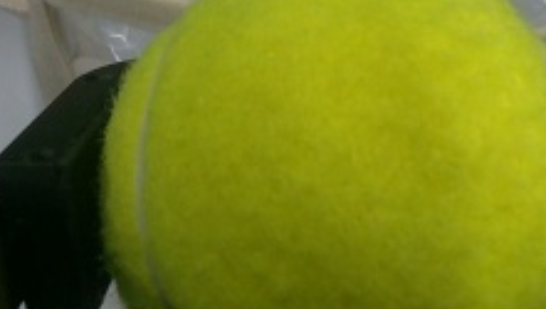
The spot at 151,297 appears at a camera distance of 71 millimeters.
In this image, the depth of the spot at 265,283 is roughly 63 millimeters.
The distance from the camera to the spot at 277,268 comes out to 62 millimeters.
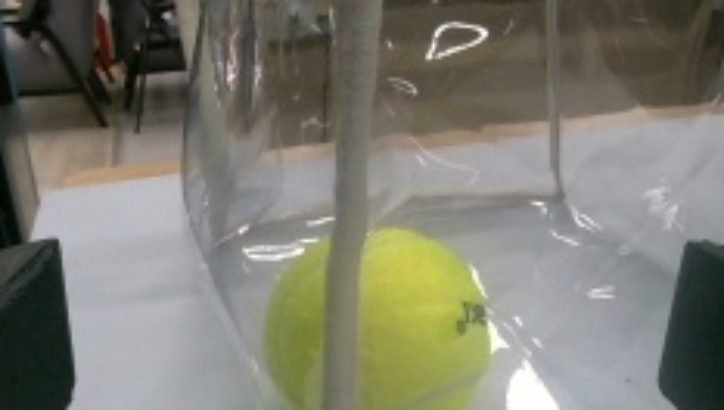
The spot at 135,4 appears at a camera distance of 2985 millimeters.
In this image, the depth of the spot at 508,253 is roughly 341 millimeters.
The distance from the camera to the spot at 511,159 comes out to 468 millimeters.
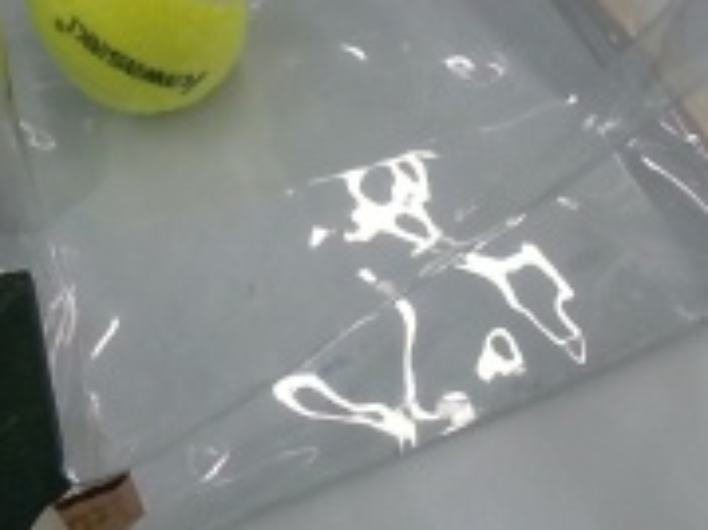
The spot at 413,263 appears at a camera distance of 282 millimeters.
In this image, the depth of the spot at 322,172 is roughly 301 millimeters.
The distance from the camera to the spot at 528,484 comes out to 247 millimeters.
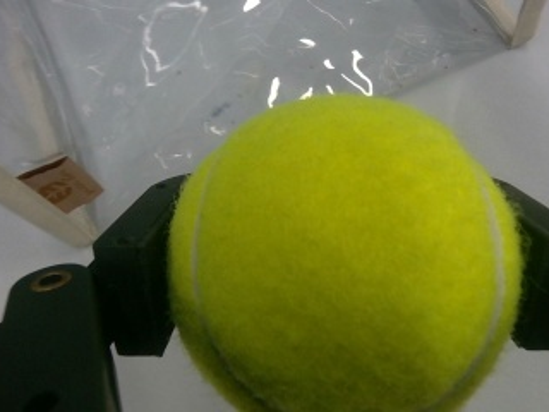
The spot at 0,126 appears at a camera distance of 215 millimeters.
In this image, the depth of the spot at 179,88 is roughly 207 millimeters.
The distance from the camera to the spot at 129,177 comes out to 196 millimeters.
